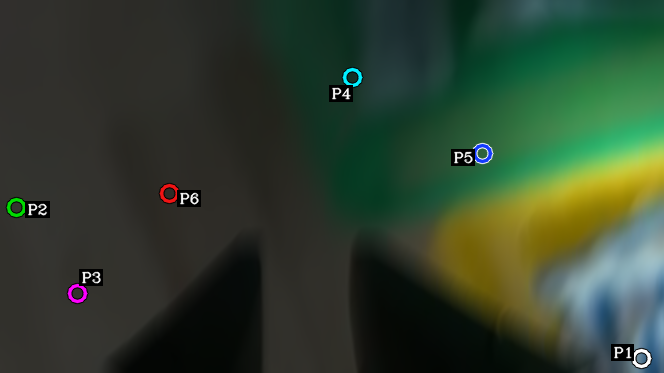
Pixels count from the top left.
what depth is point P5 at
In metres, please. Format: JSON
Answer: {"estimate_m": 0.192}
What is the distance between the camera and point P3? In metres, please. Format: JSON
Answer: {"estimate_m": 0.227}
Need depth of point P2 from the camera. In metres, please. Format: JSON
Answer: {"estimate_m": 0.219}
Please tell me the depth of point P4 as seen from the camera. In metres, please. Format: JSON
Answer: {"estimate_m": 0.198}
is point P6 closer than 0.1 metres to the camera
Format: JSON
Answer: {"estimate": false}
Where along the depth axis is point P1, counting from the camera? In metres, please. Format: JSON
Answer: {"estimate_m": 0.188}
